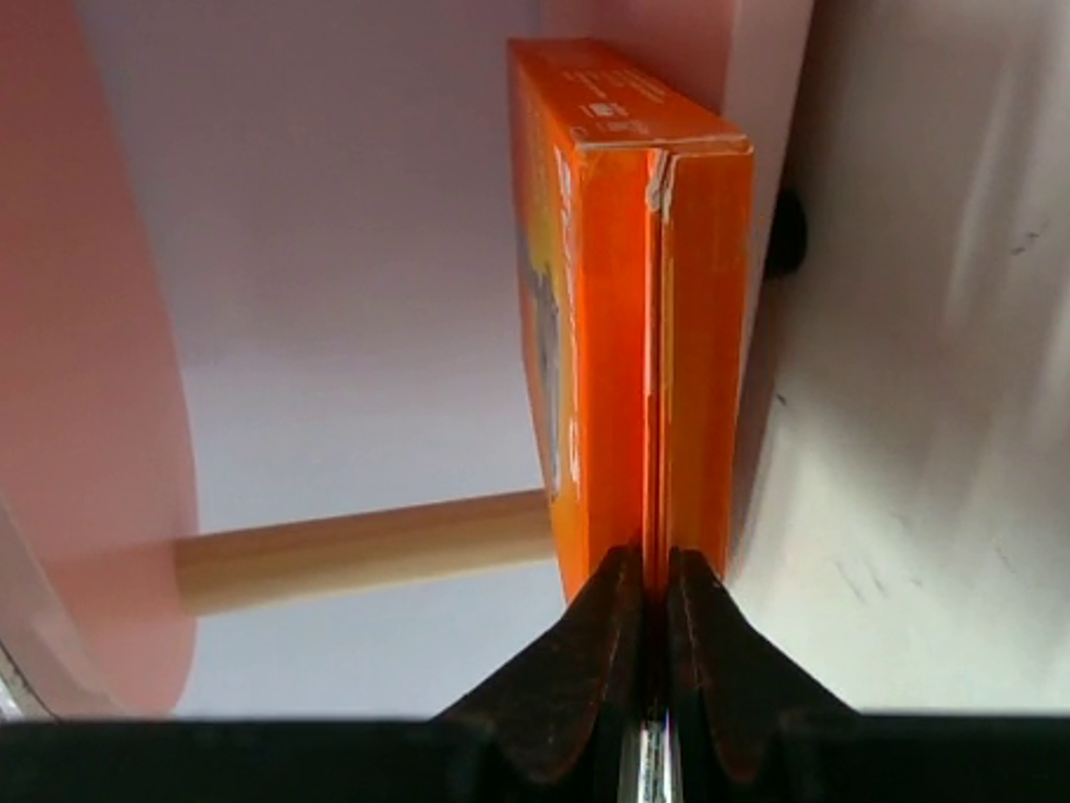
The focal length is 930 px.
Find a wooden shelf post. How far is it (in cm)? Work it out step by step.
Pixel: (362, 550)
Edges: (357, 514), (369, 588)
Size in pixels = √((369 - 357)² + (588 - 514)²) = 75 px
Actual size ≈ 2.8 cm
Distance from the camera = focal length · actual size / size in pixels = 930 · 2.8 / 75 = 34.7 cm
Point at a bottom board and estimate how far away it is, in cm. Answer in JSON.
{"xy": [770, 22], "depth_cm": 17.9}
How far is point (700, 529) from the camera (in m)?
0.14
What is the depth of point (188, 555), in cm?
32.7
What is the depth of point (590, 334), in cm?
12.5
